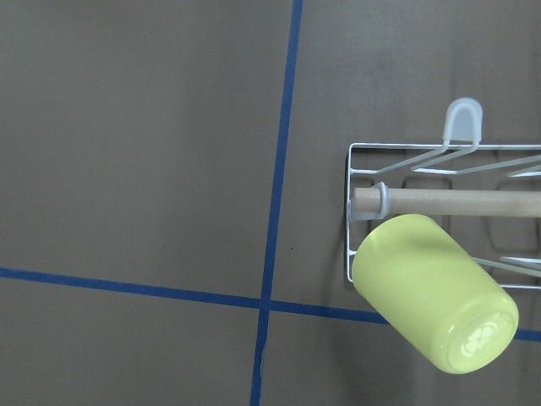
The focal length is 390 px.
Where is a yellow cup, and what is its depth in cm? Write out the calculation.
Position in the image: (412, 272)
Edge pixels: (398, 330), (470, 258)
Span in pixels = √((470 − 398)² + (330 − 258)²) = 102 px
Physical span ≈ 6.3 cm
Depth = focal length × physical span / span in pixels = 390 × 6.3 / 102 = 24.1 cm
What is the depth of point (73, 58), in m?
0.424
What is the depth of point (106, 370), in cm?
39.4
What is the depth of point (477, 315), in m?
0.212
